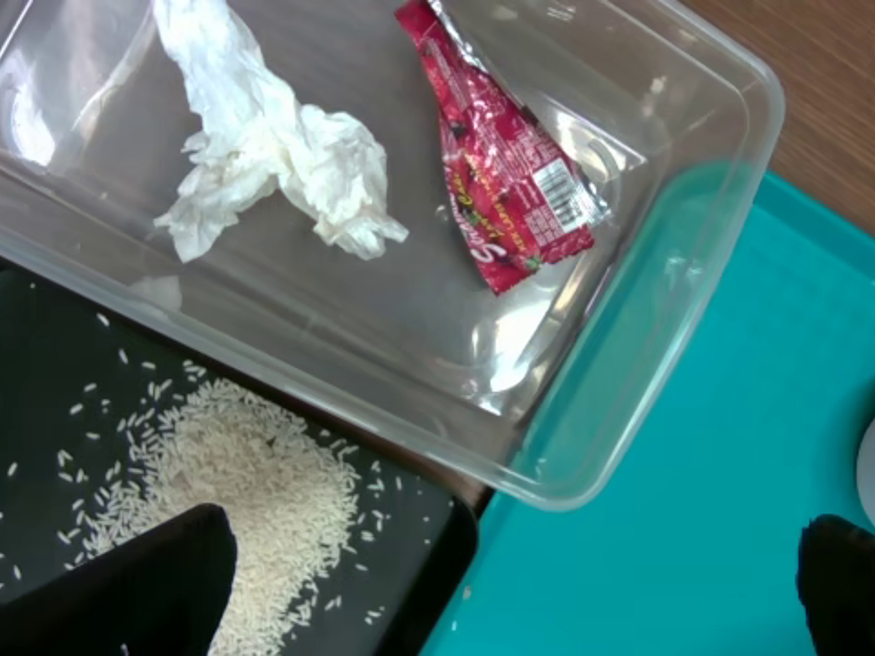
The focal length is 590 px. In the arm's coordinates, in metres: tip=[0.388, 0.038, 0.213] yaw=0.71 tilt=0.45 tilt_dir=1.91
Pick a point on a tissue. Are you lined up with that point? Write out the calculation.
Tissue: at (272, 144)
Going straight down, the gripper lands at: (445, 377)
Error right in the image ≈ -0.074 m
Error up in the image ≈ 0.103 m
Image right, in the arm's axes = (cos(yaw), sin(yaw)) = (cos(0.71), sin(0.71)) = (0.758, 0.652)
Image up, in the arm's axes = (-sin(yaw), cos(yaw)) = (-0.652, 0.758)
Move = error right × image right + error up × image up = -0.074 × (0.758, 0.652) + 0.103 × (-0.652, 0.758) = (-0.123, 0.030) m
Target = tip + move = (0.388, 0.038) + (-0.123, 0.030) = (0.265, 0.068) m
Length of the move = √((-0.123)² + 0.030²) = 0.127 m
Lined up (within 0.02 m)? 0.127 ≥ 0.02, so no
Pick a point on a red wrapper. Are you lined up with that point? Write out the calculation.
Red wrapper: at (527, 203)
Going straight down, the gripper lands at: (445, 377)
Error right in the image ≈ 0.037 m
Error up in the image ≈ 0.087 m
Image right, in the arm's axes = (cos(yaw), sin(yaw)) = (cos(0.71), sin(0.71)) = (0.758, 0.652)
Image up, in the arm's axes = (-sin(yaw), cos(yaw)) = (-0.652, 0.758)
Move = error right × image right + error up × image up = 0.037 × (0.758, 0.652) + 0.087 × (-0.652, 0.758) = (-0.029, 0.090) m
Target = tip + move = (0.388, 0.038) + (-0.029, 0.090) = (0.359, 0.128) m
Length of the move = √((-0.029)² + 0.090²) = 0.095 m
Lined up (within 0.02 m)? 0.095 ≥ 0.02, so no
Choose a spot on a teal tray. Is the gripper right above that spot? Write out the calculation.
Teal tray: at (649, 573)
Going straight down, the gripper lands at: (445, 377)
Error right in the image ≈ 0.116 m
Error up in the image ≈ -0.113 m
Image right, in the arm's axes = (cos(yaw), sin(yaw)) = (cos(0.71), sin(0.71)) = (0.758, 0.652)
Image up, in the arm's axes = (-sin(yaw), cos(yaw)) = (-0.652, 0.758)
Move = error right × image right + error up × image up = 0.116 × (0.758, 0.652) + (-0.113) × (-0.652, 0.758) = (0.162, -0.010) m
Target = tip + move = (0.388, 0.038) + (0.162, -0.010) = (0.550, 0.028) m
Length of the move = √(0.162² + (-0.010)²) = 0.162 m
Lined up (within 0.02 m)? 0.162 ≥ 0.02, so no
